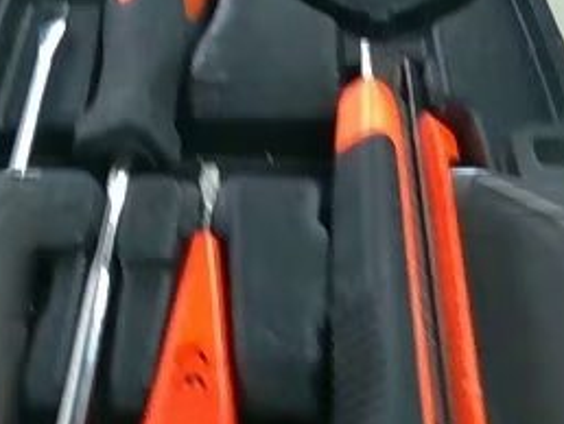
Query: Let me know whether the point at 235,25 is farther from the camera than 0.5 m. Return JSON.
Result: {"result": false}
